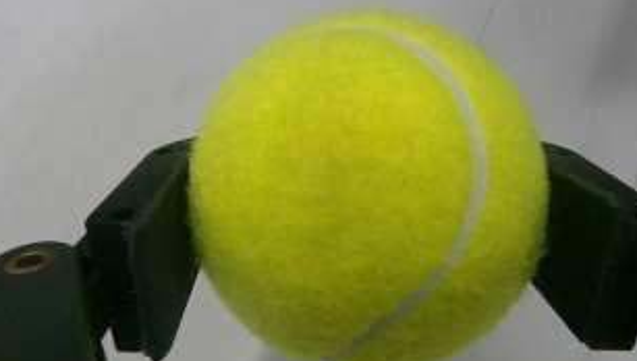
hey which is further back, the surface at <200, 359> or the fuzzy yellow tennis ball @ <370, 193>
The surface at <200, 359>

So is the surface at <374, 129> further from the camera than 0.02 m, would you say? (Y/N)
Y

